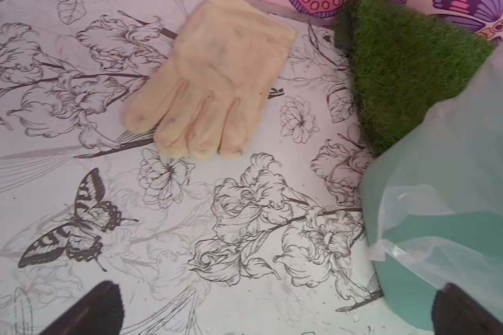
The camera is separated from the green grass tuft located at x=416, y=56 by 49.9 cm.
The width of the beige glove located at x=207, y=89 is 12.7 cm.
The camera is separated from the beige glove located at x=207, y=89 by 38.5 cm.
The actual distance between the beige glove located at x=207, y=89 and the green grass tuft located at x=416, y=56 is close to 32.7 cm.
